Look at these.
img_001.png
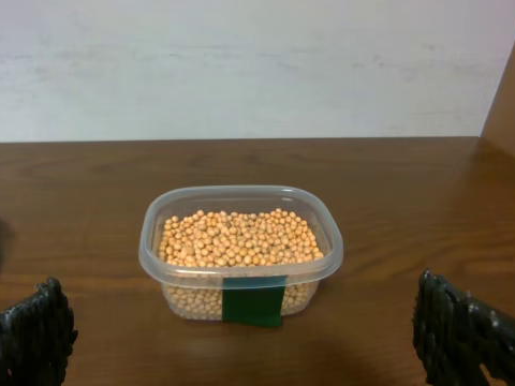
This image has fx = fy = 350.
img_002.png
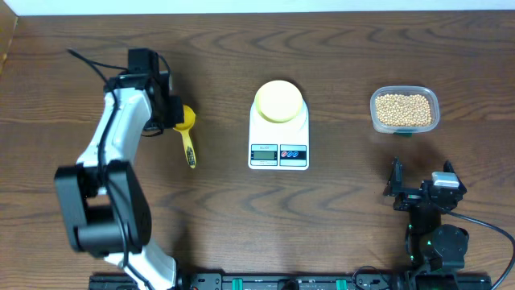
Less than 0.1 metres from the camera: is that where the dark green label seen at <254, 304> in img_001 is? No.
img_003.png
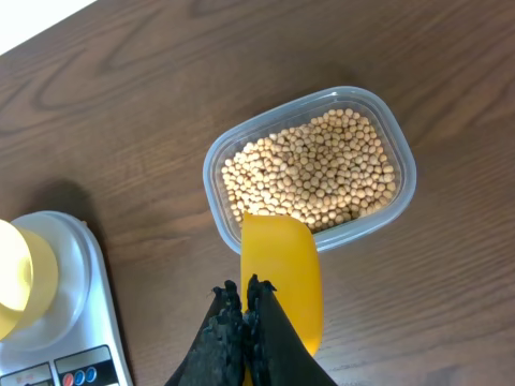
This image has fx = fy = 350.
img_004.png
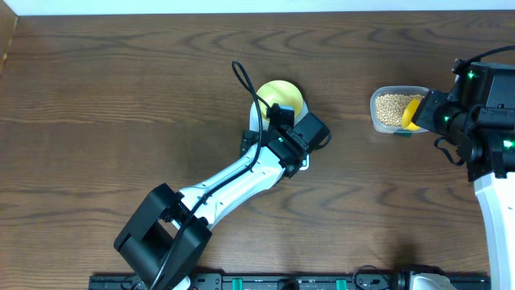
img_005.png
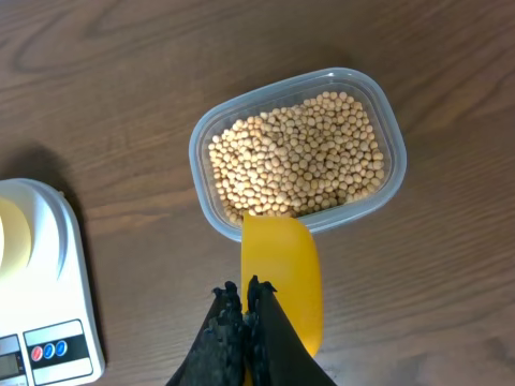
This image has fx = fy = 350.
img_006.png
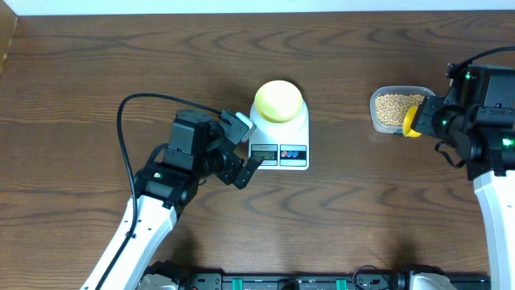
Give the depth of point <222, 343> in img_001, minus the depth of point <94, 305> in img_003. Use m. -0.074 metres.
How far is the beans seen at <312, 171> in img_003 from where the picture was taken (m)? 0.293 metres.
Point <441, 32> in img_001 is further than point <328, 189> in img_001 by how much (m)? 0.104 metres.
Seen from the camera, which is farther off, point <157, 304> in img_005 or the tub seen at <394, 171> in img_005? Point <157, 304> in img_005.
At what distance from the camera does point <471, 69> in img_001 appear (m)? 0.631 metres.
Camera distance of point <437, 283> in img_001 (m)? 0.090 metres.
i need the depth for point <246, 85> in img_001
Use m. 0.576 metres.
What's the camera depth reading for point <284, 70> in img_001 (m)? 0.575 metres.
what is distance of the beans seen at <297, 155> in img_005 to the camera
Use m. 0.284 metres.
